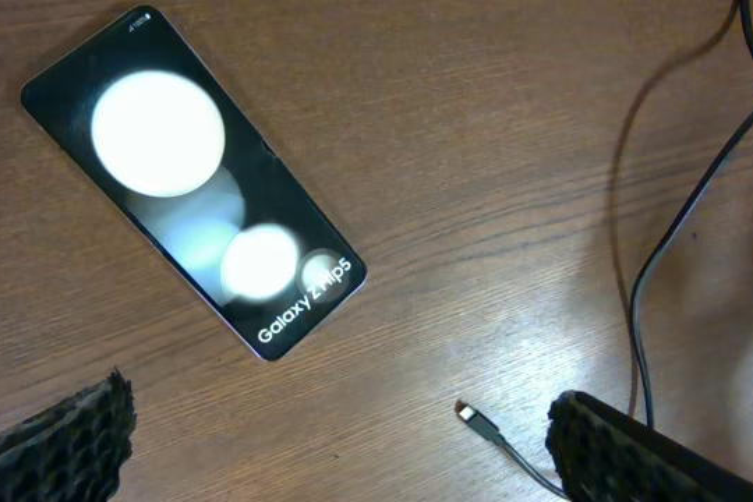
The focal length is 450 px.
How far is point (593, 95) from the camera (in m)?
0.280
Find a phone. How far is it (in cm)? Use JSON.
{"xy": [131, 105], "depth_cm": 20.4}
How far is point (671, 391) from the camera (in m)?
0.317
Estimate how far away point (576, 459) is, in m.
0.091
